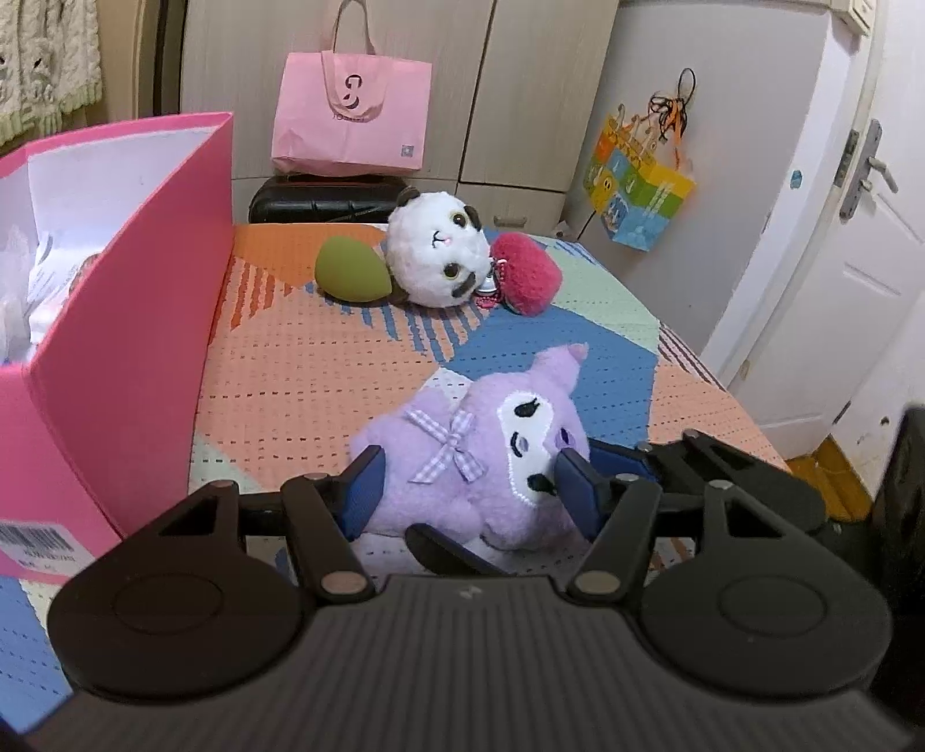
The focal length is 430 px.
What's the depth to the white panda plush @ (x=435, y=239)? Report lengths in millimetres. 251 mm
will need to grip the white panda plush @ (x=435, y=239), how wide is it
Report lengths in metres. 0.067 m
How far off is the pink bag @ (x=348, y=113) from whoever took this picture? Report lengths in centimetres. 75.5 cm
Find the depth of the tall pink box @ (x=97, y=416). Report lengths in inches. 3.0 in
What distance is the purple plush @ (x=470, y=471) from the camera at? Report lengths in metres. 0.155 m
